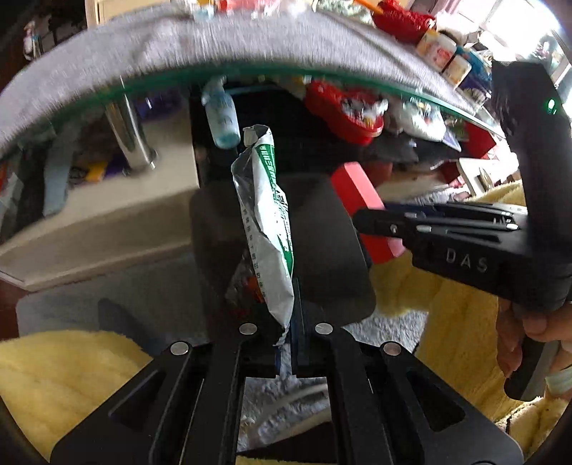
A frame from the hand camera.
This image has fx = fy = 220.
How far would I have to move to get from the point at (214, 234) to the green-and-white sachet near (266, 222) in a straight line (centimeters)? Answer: 16.1 cm
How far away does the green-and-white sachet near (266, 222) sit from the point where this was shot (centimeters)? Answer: 8.4 cm
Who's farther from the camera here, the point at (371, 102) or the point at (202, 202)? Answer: the point at (371, 102)
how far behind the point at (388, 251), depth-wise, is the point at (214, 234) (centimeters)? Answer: 8.3 cm
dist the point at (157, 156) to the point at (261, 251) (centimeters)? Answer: 26.2 cm
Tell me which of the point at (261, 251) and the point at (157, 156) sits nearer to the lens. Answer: the point at (261, 251)
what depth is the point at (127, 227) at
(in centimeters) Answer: 26.0 cm
